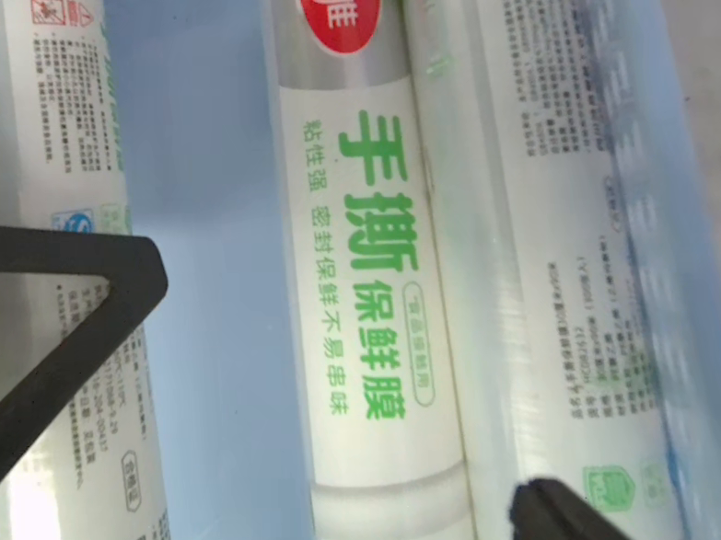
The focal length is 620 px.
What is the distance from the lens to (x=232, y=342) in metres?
0.250

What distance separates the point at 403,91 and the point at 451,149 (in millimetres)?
24

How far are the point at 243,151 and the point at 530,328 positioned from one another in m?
0.129

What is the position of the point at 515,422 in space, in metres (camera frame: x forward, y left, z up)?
(0.181, -0.037, -0.035)

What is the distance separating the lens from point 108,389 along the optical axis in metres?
0.161

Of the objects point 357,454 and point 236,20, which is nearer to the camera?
point 357,454

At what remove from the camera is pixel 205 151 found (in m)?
0.253

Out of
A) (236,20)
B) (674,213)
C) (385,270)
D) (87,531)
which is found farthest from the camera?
(236,20)

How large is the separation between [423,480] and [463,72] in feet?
0.348

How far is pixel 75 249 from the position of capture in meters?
0.147

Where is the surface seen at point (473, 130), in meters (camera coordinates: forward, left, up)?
(0.179, -0.029, 0.037)

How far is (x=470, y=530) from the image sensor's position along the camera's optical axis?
0.641 ft

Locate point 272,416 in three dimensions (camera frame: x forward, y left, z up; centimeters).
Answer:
(24.6, 3.6, -5.1)

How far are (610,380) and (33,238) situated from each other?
0.144 metres

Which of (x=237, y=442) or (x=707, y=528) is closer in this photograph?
(x=707, y=528)

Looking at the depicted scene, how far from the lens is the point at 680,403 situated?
0.533 feet

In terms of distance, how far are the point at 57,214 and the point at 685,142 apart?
14.4 cm

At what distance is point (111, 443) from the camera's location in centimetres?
16.2

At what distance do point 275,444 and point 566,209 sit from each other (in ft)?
0.442

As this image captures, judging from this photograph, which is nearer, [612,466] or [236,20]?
[612,466]

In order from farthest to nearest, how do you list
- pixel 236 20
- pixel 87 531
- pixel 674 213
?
pixel 236 20 → pixel 87 531 → pixel 674 213

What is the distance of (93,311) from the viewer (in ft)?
0.507

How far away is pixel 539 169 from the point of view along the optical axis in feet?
0.569
